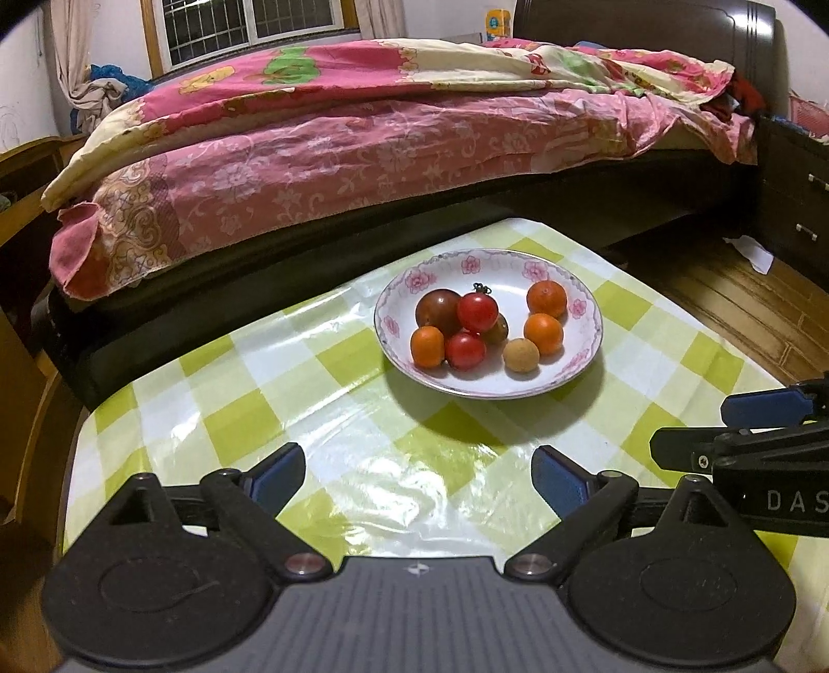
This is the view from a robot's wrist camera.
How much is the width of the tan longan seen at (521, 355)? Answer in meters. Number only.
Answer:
0.028
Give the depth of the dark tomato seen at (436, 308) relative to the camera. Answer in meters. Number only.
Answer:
0.289
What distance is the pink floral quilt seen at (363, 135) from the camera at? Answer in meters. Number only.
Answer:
0.337
